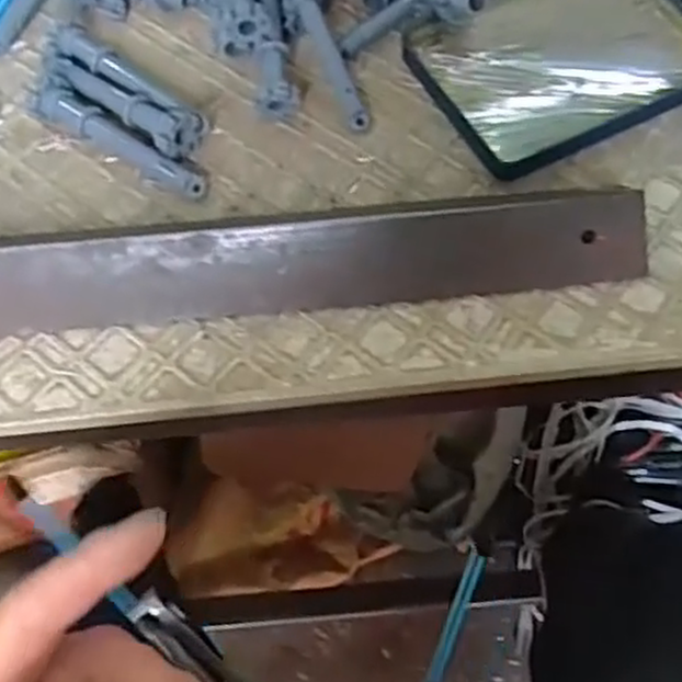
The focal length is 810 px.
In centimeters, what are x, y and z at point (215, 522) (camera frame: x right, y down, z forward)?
(-15.5, 22.3, 101.8)

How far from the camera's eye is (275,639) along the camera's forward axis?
100.9 centimetres

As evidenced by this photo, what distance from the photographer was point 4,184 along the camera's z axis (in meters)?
0.367

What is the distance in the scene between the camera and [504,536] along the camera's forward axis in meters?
1.031

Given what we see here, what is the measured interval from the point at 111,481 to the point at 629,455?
2.119 ft

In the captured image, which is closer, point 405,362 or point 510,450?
point 405,362

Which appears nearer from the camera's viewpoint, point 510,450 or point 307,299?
point 307,299

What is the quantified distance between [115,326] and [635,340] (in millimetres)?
206

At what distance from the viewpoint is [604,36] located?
390 millimetres

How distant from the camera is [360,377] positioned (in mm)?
315

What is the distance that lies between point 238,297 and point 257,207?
4.9cm

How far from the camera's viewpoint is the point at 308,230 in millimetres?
318

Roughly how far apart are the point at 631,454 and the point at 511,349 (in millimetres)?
801

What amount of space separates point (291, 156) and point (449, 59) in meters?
0.093

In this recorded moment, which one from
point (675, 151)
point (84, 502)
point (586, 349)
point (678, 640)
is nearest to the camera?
point (586, 349)

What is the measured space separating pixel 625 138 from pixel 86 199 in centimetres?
24.5

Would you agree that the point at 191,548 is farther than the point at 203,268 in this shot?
Yes

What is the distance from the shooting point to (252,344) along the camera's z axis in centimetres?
32.2

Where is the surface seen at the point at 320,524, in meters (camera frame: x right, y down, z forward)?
(-0.026, 0.235, 1.055)

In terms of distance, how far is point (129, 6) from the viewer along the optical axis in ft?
1.365

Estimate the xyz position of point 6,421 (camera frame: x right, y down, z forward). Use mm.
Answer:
(-127, 30, 314)

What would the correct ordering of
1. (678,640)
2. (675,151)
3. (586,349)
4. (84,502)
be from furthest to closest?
1. (84,502)
2. (678,640)
3. (675,151)
4. (586,349)

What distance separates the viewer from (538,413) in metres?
1.026
